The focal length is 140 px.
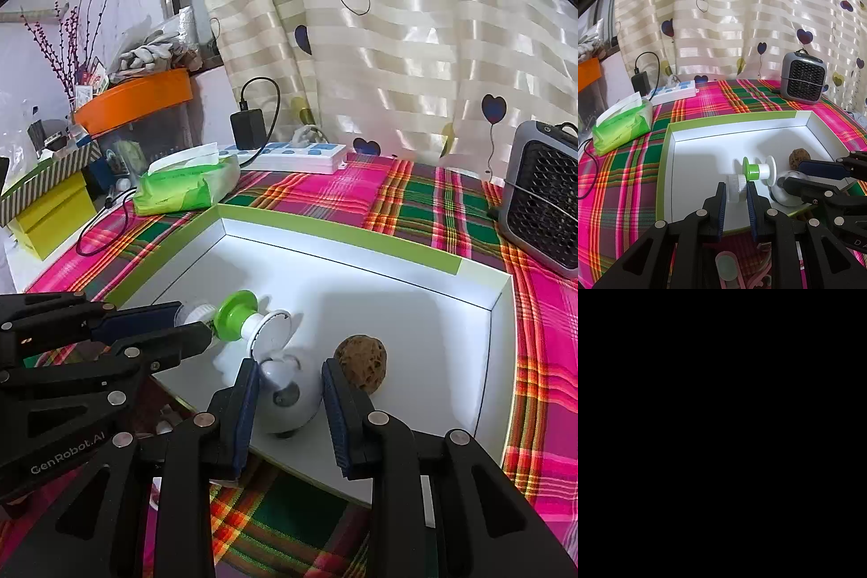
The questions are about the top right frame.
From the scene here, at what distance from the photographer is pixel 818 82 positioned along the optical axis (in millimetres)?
250

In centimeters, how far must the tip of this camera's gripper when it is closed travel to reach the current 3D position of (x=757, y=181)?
3.4

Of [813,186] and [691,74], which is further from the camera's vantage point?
[691,74]

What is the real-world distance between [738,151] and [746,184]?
78 mm

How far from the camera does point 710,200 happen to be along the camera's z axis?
0.305 feet

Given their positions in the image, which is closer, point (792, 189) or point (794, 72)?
point (792, 189)

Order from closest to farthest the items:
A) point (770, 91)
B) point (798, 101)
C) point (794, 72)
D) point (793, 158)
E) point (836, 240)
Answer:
point (836, 240) → point (793, 158) → point (794, 72) → point (798, 101) → point (770, 91)

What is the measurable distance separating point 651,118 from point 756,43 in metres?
0.364

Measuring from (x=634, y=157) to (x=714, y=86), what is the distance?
298 mm

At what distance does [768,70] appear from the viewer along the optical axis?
0.416m

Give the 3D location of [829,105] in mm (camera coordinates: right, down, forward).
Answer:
(324, -126, 316)

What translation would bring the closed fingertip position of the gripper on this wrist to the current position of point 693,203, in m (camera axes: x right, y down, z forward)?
(-0.044, 0.021, 0.006)

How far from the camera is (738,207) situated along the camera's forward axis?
130 mm

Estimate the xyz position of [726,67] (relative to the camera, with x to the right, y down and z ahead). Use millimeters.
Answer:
(7, -251, 396)

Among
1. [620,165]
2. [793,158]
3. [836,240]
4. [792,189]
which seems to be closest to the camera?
[836,240]

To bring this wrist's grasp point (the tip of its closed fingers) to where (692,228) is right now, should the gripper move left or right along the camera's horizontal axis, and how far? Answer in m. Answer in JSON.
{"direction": "left", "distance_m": 0.030}

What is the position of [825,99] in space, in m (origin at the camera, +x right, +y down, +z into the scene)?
(0.342, -0.158, 0.349)

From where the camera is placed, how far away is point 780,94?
0.337m

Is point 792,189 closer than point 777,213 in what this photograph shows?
No

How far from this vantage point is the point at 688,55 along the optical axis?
0.334 meters

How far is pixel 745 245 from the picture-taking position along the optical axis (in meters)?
0.099

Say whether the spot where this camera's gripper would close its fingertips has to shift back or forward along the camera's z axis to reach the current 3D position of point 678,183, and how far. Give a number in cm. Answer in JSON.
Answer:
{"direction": "forward", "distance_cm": 2.4}

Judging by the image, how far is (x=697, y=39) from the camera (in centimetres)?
29.9

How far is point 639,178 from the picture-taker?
0.159 meters

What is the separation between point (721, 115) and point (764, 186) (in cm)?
10.9

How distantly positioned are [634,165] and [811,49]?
62.6 cm

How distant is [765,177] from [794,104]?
25.2cm
